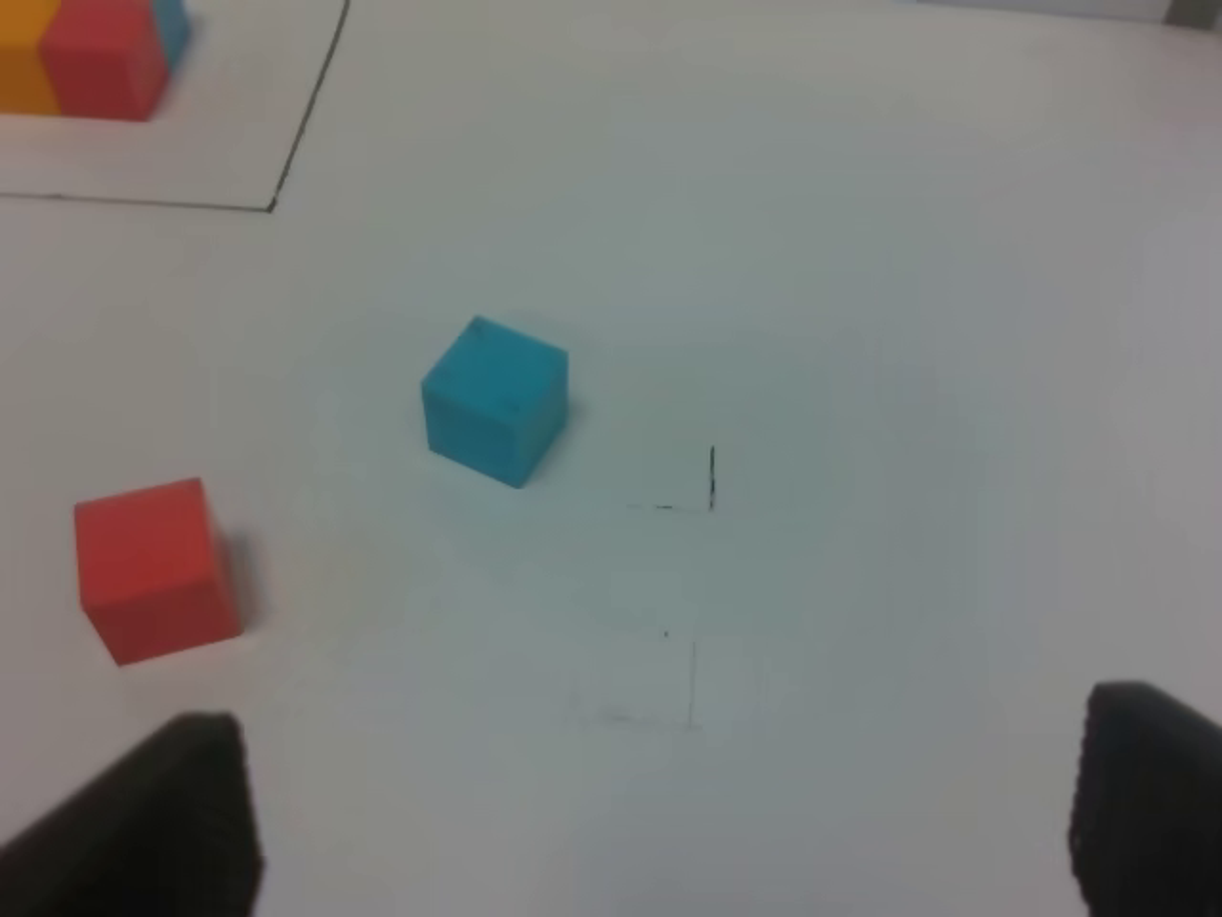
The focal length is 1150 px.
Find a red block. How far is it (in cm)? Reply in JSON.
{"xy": [149, 554], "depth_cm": 36.8}
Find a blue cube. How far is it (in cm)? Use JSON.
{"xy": [499, 386], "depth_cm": 42.0}
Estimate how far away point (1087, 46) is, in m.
0.644
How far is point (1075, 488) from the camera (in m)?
0.450
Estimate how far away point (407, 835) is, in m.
0.355
